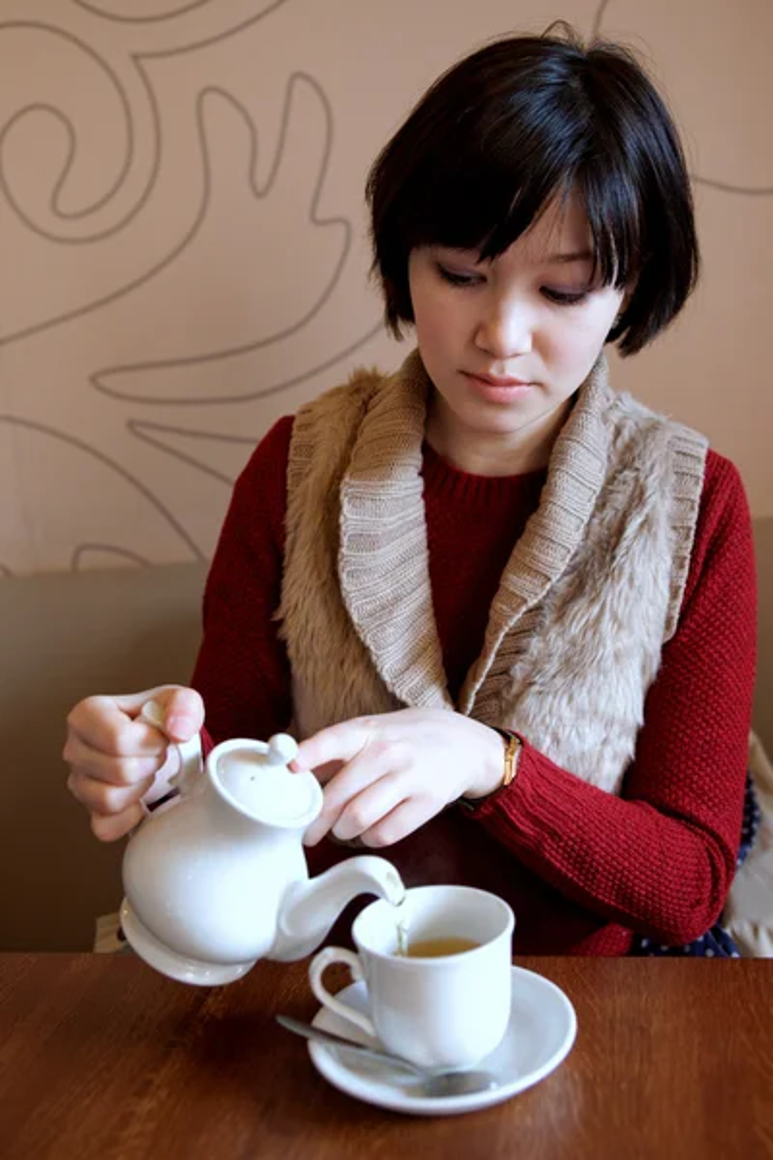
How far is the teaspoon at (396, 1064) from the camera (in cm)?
70.2
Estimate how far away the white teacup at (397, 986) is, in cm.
68.1
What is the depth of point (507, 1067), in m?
0.718
